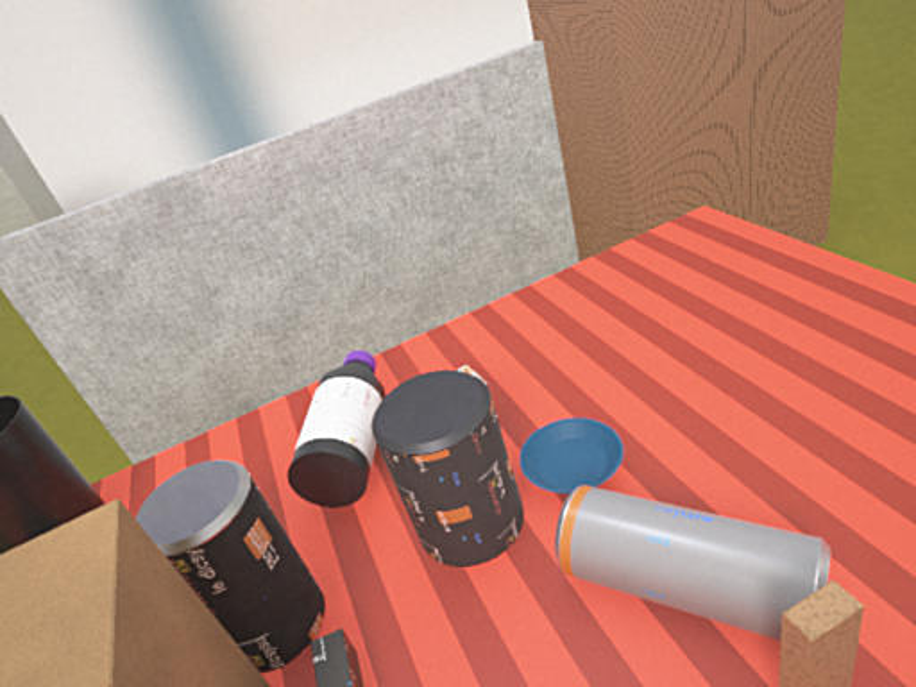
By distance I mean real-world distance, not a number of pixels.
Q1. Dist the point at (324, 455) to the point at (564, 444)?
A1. About 176 mm

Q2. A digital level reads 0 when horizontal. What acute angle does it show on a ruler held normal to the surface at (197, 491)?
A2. About 90 deg

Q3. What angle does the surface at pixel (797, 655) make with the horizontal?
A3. About 90 deg

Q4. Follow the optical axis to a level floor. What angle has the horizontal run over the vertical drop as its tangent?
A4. About 57 deg

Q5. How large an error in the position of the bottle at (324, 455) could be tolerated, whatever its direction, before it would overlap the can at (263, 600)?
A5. About 60 mm

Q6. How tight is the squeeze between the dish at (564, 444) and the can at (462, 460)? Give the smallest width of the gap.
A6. About 10 mm

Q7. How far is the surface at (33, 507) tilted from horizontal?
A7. About 90 deg

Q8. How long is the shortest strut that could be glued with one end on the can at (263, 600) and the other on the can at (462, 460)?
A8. About 71 mm

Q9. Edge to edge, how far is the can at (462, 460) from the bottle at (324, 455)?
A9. About 44 mm

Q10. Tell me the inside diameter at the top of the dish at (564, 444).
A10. About 70 mm

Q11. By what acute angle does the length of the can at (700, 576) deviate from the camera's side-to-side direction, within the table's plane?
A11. About 29 deg

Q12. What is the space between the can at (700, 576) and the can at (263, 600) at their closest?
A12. About 151 mm

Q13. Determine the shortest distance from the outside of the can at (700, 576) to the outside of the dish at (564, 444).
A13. About 21 mm

